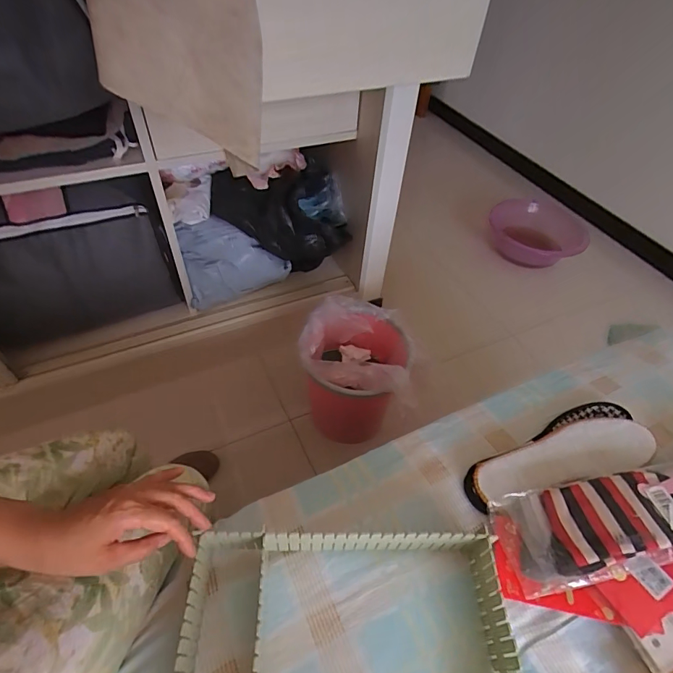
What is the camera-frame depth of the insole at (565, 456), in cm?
54.0
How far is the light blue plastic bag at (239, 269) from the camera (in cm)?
117.1
